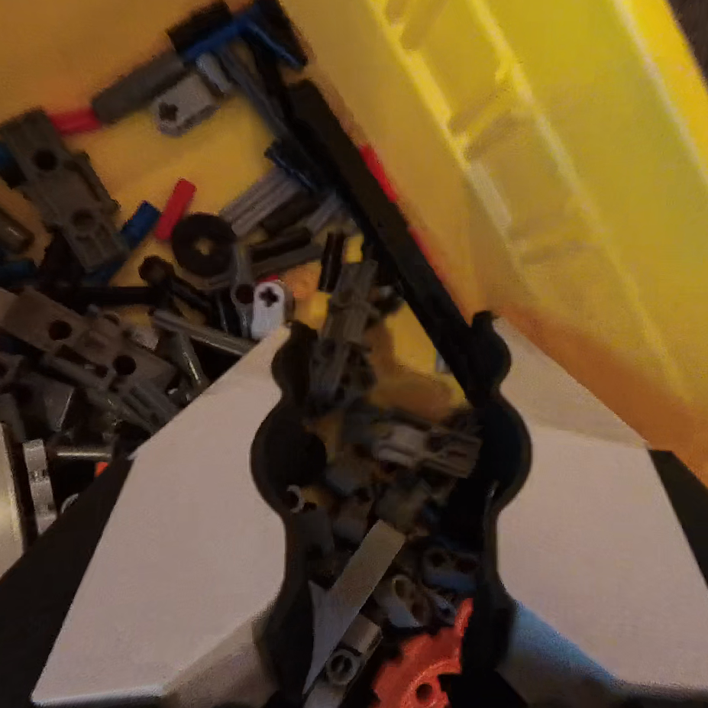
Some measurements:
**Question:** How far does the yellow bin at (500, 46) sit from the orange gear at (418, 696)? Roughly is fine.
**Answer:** approximately 15 centimetres

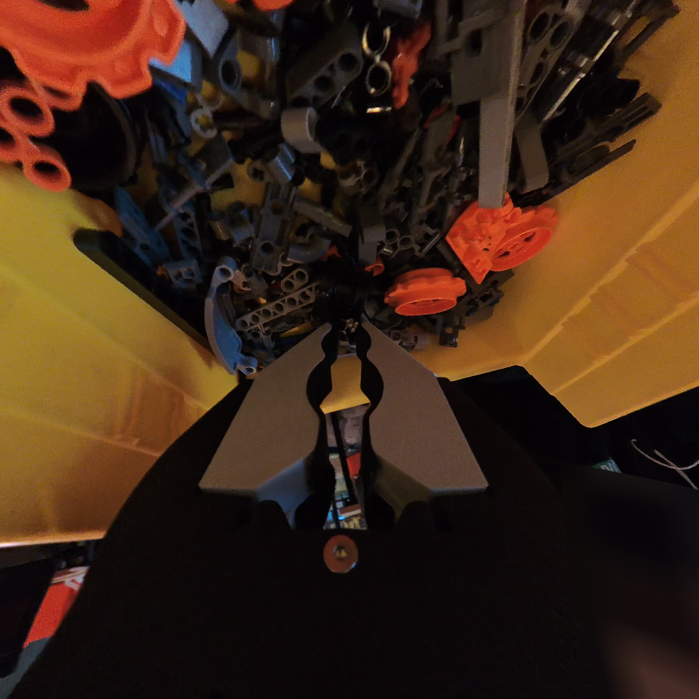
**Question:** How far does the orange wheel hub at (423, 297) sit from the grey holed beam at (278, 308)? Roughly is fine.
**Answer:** approximately 7 centimetres

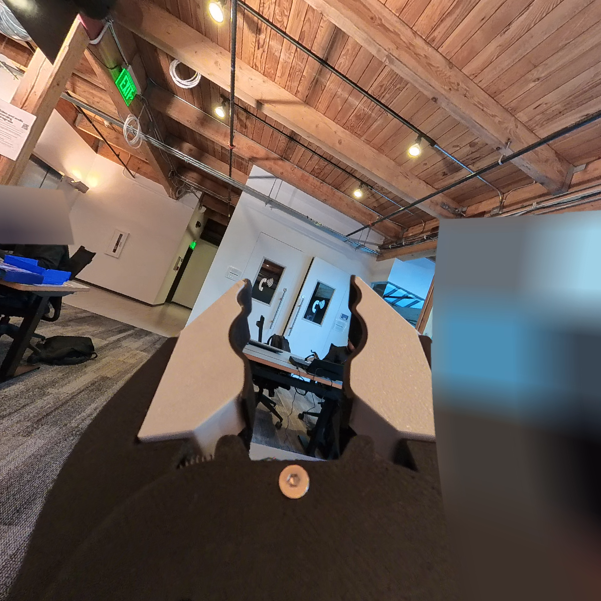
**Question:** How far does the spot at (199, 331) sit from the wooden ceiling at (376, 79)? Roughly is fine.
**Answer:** approximately 321 centimetres

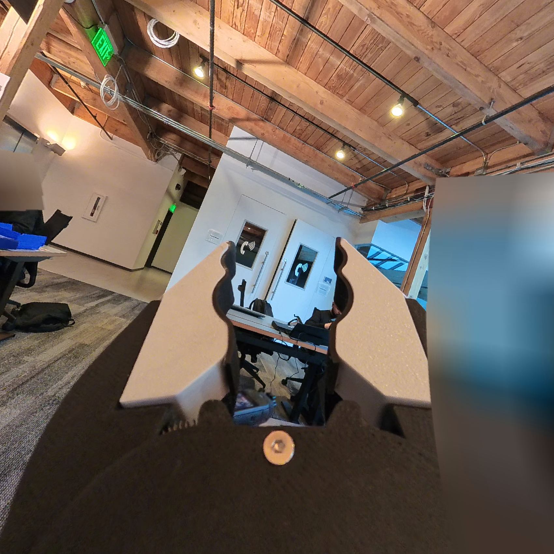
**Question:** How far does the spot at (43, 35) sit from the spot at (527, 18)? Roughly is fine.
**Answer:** approximately 398 centimetres

